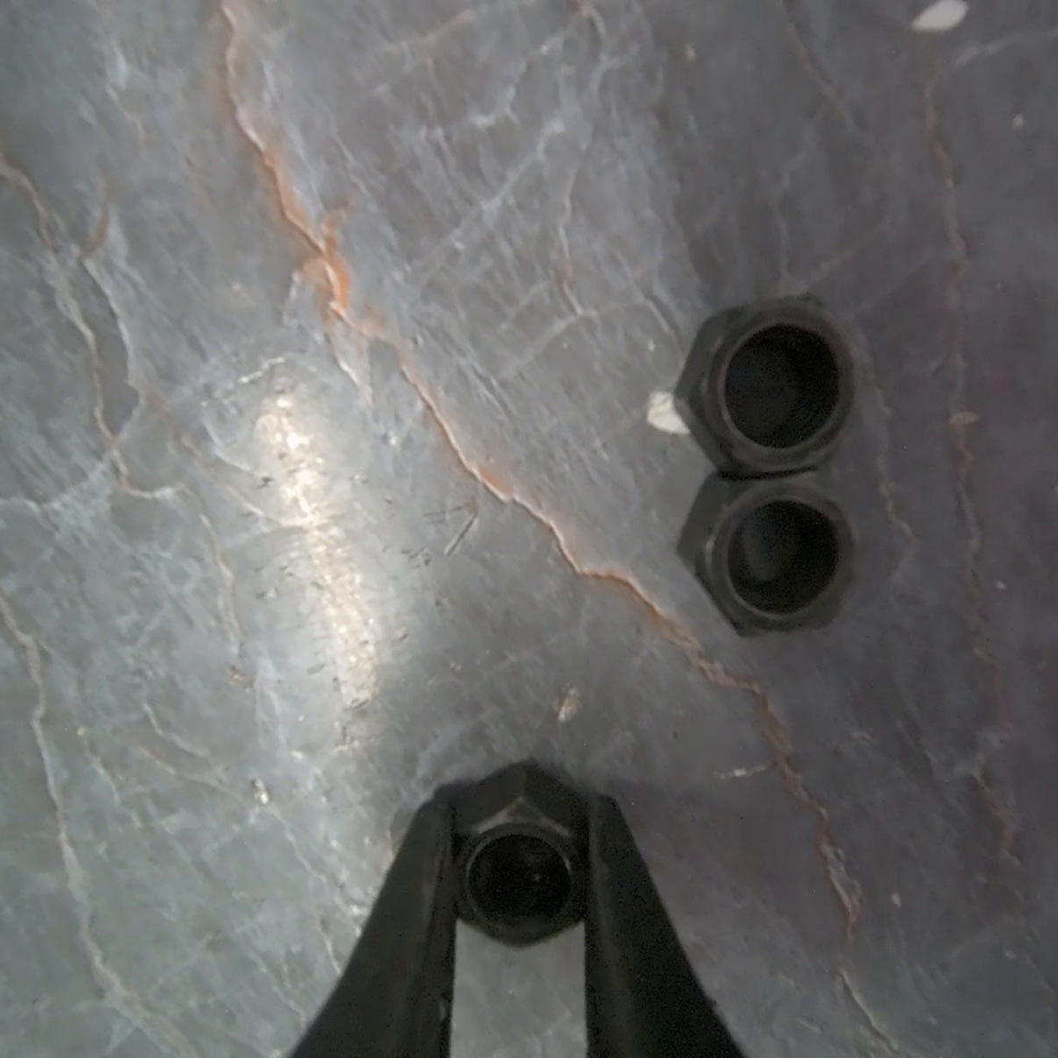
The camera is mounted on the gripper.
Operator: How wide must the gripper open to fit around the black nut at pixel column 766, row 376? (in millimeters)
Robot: 22
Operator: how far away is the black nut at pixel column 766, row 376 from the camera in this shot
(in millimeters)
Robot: 86
